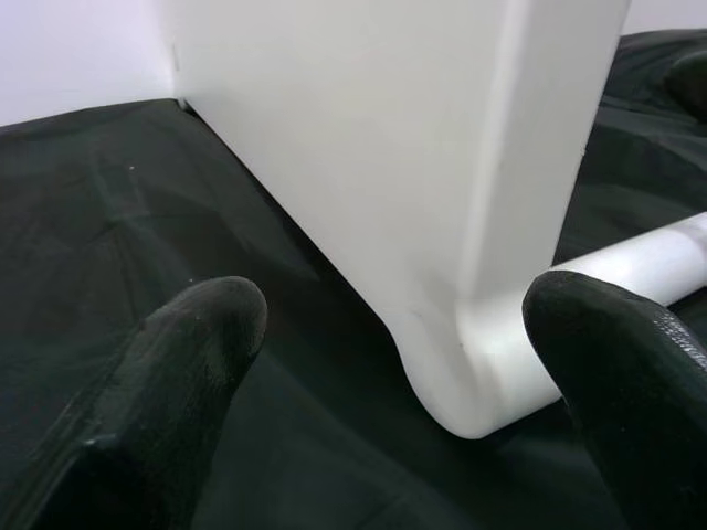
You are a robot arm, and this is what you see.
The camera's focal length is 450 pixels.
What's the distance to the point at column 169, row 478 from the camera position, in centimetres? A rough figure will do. 6 centimetres
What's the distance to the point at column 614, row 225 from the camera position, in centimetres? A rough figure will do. 26 centimetres
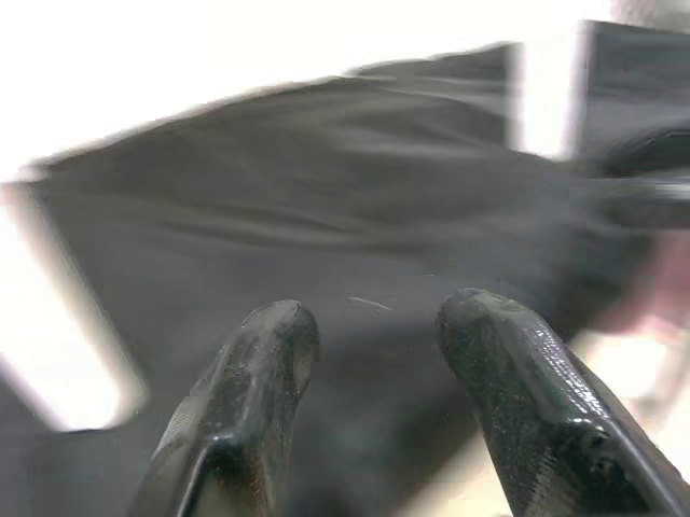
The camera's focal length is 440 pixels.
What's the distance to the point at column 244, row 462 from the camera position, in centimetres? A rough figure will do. 6 centimetres
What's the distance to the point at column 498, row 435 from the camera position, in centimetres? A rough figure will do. 7 centimetres
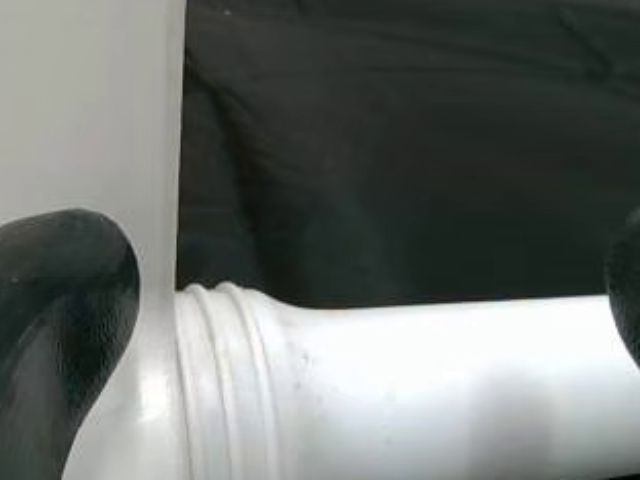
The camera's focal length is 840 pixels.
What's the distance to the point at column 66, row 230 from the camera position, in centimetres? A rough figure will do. 9 centimetres
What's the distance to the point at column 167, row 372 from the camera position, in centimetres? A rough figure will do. 13 centimetres
